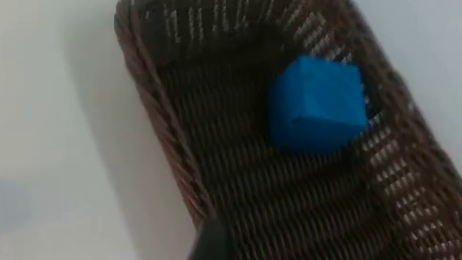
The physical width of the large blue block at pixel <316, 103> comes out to 7.1 cm.
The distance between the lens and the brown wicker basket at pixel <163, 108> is 35.6 cm.
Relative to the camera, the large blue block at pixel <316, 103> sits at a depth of 39.5 cm.
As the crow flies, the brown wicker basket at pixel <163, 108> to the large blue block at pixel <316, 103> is 11.1 cm.
